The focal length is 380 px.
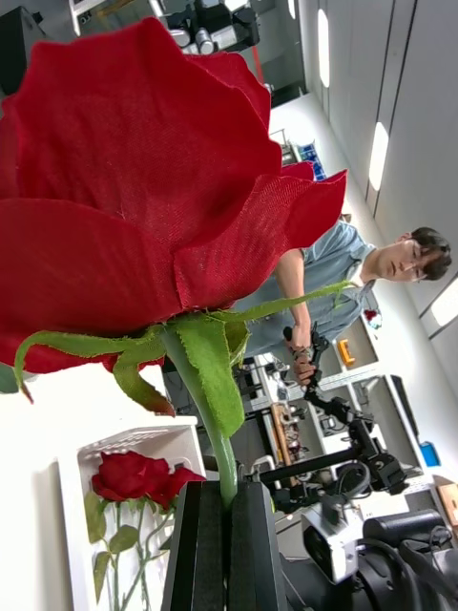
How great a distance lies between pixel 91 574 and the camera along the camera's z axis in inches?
17.45

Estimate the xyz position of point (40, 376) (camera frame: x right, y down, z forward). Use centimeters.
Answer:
(-26.5, 10.1, 53.0)

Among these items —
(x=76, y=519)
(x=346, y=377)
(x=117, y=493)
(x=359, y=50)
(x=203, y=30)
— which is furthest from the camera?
(x=346, y=377)

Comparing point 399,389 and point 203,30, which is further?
point 399,389

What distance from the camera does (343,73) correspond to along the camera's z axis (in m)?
4.996

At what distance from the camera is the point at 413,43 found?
11.129 feet

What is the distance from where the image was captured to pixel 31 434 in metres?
0.478

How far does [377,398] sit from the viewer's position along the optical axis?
514.3cm

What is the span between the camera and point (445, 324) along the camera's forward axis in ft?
15.418

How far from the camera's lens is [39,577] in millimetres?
420

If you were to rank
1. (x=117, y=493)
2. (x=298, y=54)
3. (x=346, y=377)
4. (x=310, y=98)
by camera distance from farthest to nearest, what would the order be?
(x=310, y=98) → (x=298, y=54) → (x=346, y=377) → (x=117, y=493)

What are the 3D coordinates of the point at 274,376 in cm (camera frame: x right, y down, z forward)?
(35.2, 52.9, 279.0)

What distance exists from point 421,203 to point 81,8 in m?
4.078

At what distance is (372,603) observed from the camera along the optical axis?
11.70 inches

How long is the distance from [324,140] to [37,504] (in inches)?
261.65

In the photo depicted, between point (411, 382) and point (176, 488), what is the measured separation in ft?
17.237

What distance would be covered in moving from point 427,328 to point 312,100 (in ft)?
14.012

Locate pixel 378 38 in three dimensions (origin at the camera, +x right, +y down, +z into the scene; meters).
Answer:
(1.602, -2.831, 3.916)

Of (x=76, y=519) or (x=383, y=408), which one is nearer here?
(x=76, y=519)

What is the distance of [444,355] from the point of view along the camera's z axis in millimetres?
4954

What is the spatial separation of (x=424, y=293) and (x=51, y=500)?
17.855ft

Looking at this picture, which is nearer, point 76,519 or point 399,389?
point 76,519

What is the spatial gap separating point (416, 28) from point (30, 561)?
441.6cm
